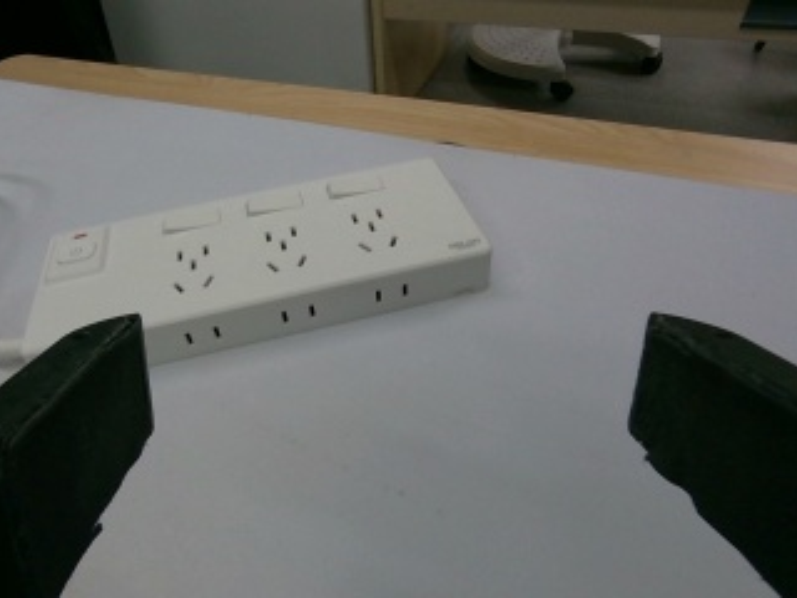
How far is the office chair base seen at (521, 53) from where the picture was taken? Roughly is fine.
From the viewpoint of this photo, the office chair base seen at (521, 53) is 1661 mm away.
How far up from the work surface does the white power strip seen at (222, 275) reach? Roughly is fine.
In this pose, the height of the white power strip seen at (222, 275) is 26 mm.
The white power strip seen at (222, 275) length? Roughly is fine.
At full length, the white power strip seen at (222, 275) measures close to 211 mm.
